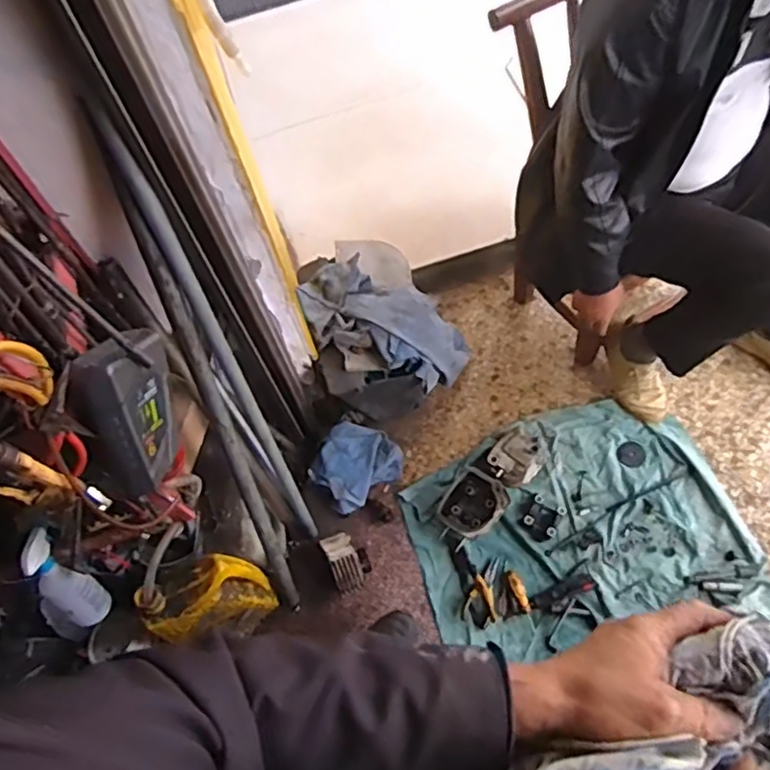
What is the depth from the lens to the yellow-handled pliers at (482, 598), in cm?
138.1
